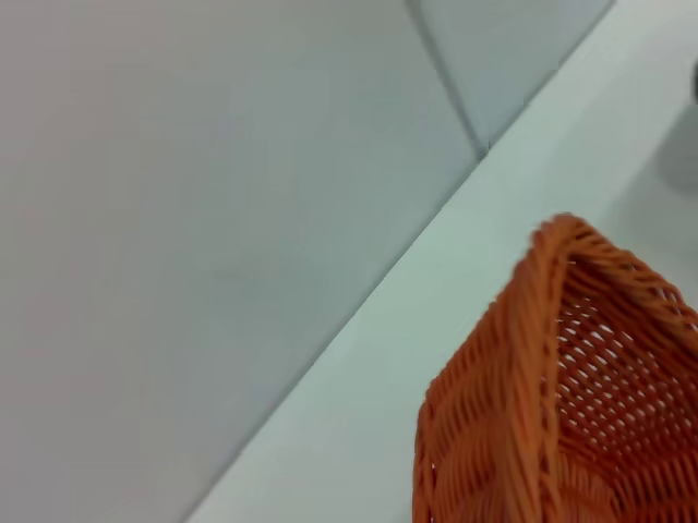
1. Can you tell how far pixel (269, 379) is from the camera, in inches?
around 19.0 inches
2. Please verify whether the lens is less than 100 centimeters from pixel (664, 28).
yep
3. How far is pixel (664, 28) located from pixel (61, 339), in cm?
around 48.4 centimeters
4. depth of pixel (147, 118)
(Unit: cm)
around 34.4 centimeters
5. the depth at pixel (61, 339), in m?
around 0.365 meters
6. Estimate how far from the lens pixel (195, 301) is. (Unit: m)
around 0.412 meters
